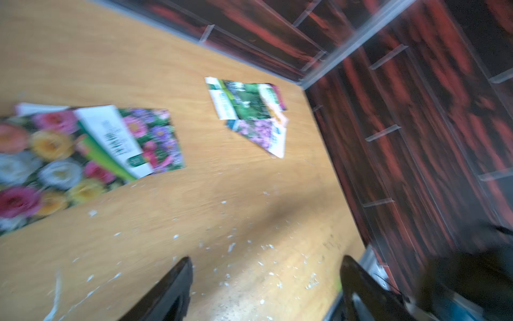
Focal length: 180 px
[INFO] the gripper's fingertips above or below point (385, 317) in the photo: Above.
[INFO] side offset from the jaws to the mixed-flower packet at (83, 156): Left: 24.5 cm.
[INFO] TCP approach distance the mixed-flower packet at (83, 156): 16.0 cm.
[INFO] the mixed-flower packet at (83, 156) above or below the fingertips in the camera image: Above.
